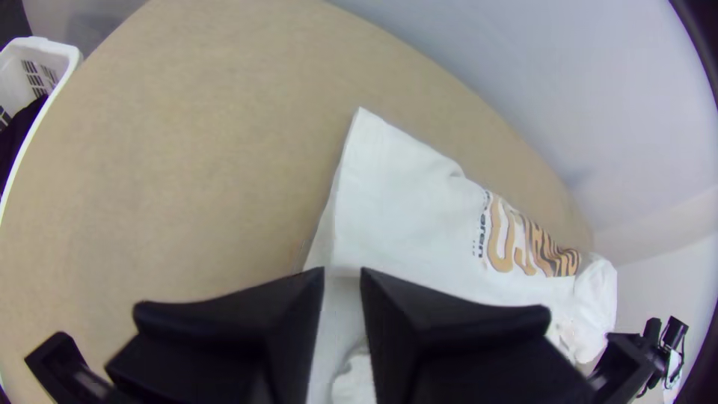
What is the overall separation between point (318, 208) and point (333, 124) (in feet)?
0.261

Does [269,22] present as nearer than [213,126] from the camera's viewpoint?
No

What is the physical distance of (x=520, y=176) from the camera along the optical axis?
34.5 cm

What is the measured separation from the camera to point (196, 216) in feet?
0.529

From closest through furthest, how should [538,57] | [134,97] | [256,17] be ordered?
[134,97] < [256,17] < [538,57]

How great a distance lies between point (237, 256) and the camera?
16.6 cm

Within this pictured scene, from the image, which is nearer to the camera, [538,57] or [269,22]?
[269,22]

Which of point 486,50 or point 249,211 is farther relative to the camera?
point 486,50

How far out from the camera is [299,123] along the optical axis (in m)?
0.211

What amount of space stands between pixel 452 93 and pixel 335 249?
28.3 cm

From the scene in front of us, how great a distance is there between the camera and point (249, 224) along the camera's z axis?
175mm

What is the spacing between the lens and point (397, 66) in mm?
284

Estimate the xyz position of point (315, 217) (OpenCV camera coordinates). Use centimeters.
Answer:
(-1.9, 0.8, 19.6)

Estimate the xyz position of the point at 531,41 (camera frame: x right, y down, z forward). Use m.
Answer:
(0.289, -0.251, 0.248)

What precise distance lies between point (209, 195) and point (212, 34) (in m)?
0.178

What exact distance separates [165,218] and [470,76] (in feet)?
1.488

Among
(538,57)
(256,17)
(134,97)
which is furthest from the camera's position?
(538,57)

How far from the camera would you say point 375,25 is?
297 mm

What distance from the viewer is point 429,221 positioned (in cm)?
21.3

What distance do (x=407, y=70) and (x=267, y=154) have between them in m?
0.219

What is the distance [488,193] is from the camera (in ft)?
0.809

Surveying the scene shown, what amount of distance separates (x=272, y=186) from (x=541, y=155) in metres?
0.583

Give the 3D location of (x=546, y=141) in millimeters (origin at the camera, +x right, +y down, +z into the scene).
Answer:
(441, -142, 411)
